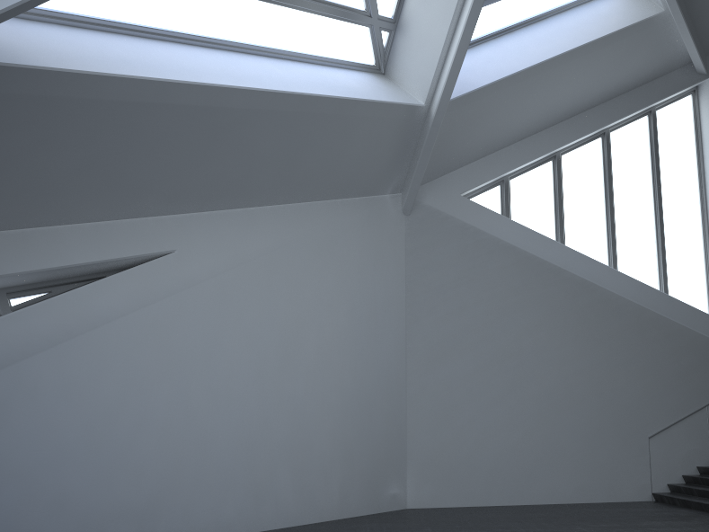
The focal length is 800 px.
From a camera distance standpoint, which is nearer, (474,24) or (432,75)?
(474,24)

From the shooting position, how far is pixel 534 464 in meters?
15.3

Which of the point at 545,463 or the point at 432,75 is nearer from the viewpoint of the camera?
the point at 432,75

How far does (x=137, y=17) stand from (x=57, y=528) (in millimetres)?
5797

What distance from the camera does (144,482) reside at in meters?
9.41

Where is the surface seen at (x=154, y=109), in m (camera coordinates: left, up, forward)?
(2.24, 1.75, 9.12)

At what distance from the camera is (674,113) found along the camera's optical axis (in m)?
18.6

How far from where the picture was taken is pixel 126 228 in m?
9.95

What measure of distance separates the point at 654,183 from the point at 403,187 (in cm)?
647

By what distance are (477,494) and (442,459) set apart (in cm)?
96

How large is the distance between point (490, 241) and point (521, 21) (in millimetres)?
4333

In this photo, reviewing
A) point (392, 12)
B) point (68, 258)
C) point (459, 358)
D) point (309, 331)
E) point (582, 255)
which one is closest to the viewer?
point (68, 258)

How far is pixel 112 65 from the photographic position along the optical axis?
8.56 meters

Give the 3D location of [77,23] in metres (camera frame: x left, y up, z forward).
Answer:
(3.00, 2.63, 8.93)

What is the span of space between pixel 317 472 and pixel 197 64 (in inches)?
247

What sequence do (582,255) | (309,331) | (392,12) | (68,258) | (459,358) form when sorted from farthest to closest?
(582,255) > (459,358) > (392,12) > (309,331) > (68,258)

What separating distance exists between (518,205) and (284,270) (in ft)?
22.5

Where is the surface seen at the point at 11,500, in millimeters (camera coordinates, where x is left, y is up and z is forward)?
(3382, -2313, 7987)

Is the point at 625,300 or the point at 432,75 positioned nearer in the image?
the point at 432,75

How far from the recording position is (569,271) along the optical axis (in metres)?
16.3

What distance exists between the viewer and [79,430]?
28.7ft

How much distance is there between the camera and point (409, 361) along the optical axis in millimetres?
15035

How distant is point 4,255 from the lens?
8.56m
